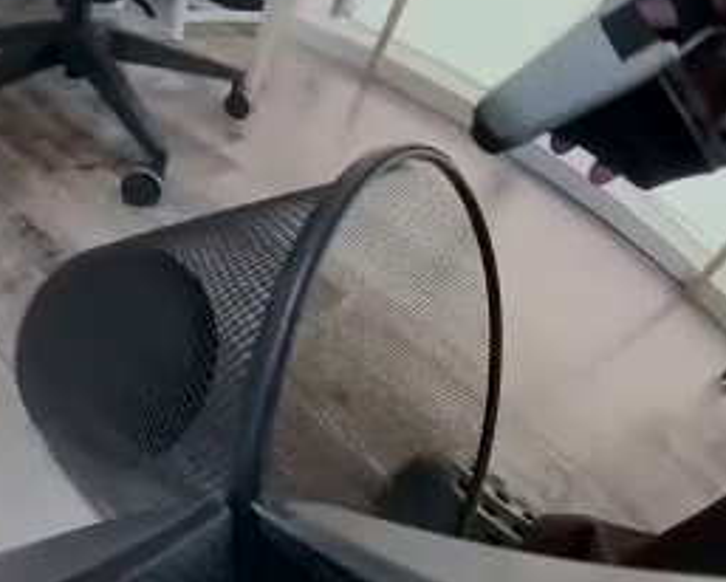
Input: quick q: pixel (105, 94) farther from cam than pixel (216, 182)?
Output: no
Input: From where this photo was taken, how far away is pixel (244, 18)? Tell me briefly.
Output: Around 48.9 inches.
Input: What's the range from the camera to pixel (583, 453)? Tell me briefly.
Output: 23.3 inches or so.
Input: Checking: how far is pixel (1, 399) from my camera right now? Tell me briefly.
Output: Roughly 11.5 inches from the viewpoint.
